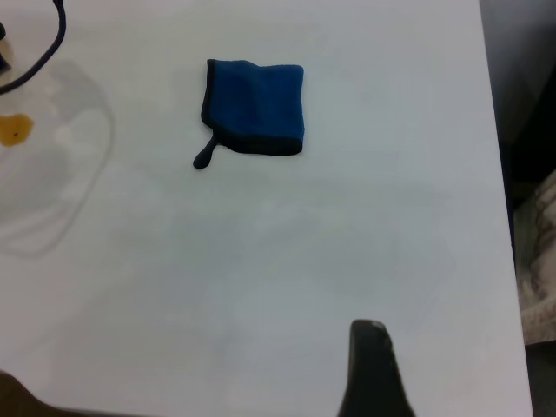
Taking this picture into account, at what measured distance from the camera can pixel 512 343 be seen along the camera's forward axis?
0.47 m

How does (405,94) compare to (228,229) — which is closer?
(228,229)

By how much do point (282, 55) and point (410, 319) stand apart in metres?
0.34

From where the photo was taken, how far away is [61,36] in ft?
2.12

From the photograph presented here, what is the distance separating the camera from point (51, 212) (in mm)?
533

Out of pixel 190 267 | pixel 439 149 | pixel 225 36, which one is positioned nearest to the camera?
pixel 190 267

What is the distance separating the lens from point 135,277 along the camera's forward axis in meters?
0.50

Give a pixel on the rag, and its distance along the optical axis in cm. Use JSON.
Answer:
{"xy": [255, 104], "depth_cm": 58.0}

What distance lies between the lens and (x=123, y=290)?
494 mm

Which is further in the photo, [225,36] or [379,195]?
[225,36]

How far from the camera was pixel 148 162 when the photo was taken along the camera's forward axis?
0.56m

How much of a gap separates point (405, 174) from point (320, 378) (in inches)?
9.01

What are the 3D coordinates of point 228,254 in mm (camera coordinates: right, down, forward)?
(-43, 40, 511)

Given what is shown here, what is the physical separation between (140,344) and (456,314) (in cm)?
28.5

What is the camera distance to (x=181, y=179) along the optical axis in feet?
1.81

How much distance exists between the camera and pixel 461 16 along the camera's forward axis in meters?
0.66

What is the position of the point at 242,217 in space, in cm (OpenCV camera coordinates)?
(-3.1, 0.5, 53.0)

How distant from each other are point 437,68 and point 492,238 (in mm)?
221
